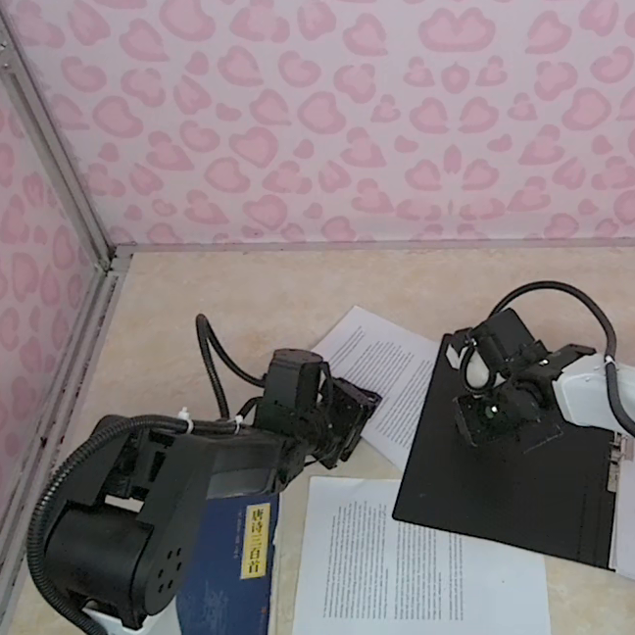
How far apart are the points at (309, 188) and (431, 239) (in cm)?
22.7
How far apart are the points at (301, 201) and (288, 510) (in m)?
0.505
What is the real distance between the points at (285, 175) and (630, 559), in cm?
74.8
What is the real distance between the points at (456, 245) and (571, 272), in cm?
19.9
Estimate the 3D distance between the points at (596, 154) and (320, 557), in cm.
71.3
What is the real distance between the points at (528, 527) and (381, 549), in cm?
18.5
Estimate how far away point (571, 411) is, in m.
0.724
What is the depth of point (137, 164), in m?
1.145
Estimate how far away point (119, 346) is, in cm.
113.0
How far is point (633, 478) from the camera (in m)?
0.956
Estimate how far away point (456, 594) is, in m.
0.866
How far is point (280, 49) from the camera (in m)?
1.004
